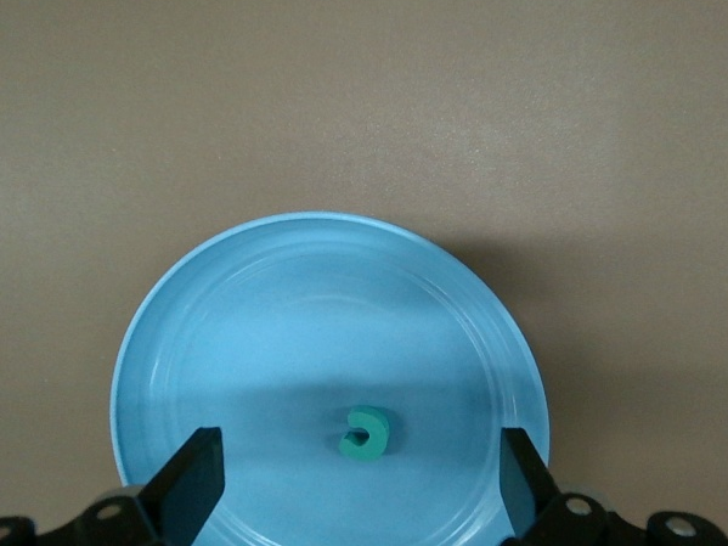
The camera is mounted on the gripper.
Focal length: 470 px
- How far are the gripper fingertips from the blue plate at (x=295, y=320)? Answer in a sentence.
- That's about 79 mm.
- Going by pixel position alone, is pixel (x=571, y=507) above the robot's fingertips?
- No.
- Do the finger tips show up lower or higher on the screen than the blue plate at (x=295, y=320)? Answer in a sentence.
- The finger tips are lower in the camera image.
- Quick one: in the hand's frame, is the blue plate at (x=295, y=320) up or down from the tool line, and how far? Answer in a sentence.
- Move the gripper 27 mm up.
